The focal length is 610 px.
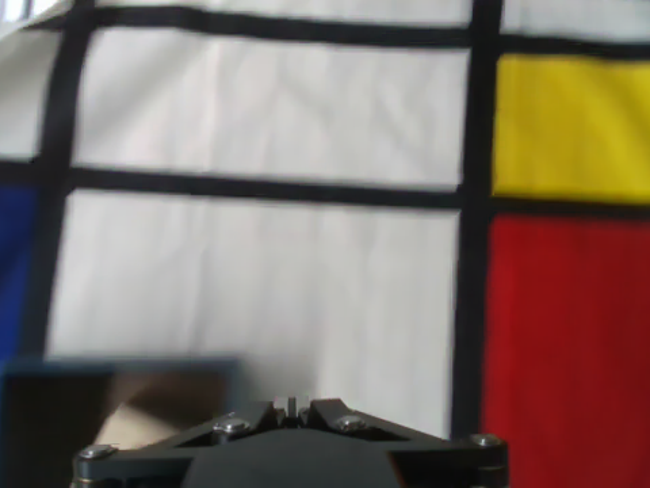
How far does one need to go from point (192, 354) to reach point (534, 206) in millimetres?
281

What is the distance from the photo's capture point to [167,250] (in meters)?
0.451

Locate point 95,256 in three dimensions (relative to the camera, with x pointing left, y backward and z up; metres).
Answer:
(0.169, -0.446, -0.009)

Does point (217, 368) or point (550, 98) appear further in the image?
point (550, 98)

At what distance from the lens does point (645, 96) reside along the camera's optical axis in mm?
495

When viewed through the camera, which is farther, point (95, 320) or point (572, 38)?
point (572, 38)

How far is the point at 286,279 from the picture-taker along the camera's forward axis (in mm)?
456

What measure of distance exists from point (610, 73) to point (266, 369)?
355 mm

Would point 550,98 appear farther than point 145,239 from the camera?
Yes

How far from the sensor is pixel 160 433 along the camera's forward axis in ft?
1.247

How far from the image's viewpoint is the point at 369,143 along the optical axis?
473mm

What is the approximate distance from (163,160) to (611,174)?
0.346m

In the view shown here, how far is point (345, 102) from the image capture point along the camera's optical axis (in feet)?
1.560

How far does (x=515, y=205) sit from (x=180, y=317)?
0.268 metres

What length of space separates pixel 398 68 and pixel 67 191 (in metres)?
0.270

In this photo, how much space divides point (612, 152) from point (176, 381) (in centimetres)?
37.6

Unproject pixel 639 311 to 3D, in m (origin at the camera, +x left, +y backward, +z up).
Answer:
(-0.238, -0.475, -0.051)

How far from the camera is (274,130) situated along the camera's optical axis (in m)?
0.469

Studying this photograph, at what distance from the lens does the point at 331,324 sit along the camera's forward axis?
0.455 metres

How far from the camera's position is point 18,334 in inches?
17.12

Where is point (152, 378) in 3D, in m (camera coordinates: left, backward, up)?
(0.124, -0.438, -0.097)
